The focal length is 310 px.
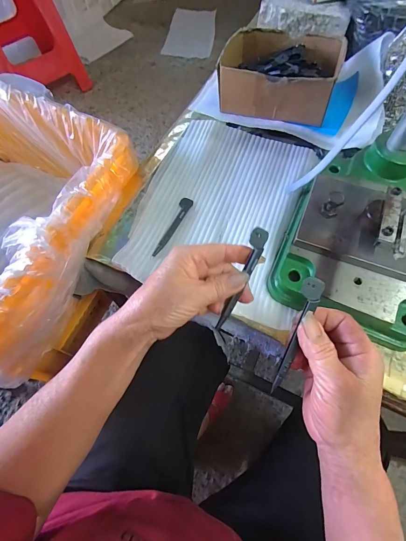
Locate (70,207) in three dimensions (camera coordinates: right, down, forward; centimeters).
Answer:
(-15.8, -7.5, 36.8)

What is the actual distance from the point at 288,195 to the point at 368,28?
0.28 metres

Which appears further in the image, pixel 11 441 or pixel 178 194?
pixel 178 194

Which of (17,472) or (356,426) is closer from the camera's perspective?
(356,426)

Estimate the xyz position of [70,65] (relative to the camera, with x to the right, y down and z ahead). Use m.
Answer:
(-0.491, -0.760, 1.147)

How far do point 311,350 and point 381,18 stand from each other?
479 mm

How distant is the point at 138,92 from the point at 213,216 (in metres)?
1.12

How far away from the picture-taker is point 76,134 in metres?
0.44

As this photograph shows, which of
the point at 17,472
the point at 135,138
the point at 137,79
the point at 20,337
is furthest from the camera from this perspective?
the point at 137,79

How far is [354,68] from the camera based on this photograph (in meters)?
0.46

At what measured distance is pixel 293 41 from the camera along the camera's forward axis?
1.509ft

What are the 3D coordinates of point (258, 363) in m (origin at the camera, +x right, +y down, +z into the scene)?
(0.127, 0.214, 0.710)

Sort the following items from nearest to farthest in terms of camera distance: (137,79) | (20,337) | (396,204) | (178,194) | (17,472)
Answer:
(17,472) → (396,204) → (20,337) → (178,194) → (137,79)

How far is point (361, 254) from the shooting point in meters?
0.32

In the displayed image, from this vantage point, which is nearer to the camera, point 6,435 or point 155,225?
point 6,435

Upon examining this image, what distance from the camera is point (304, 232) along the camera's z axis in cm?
32.7

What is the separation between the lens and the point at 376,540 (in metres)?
0.21

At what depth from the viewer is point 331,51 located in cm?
45.6

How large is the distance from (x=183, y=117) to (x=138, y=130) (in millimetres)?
778

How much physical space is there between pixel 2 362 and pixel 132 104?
46.22 inches

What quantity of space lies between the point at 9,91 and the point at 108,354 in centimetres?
42.5

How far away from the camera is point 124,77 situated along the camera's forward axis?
1.29m

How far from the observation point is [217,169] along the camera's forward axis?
1.415 feet
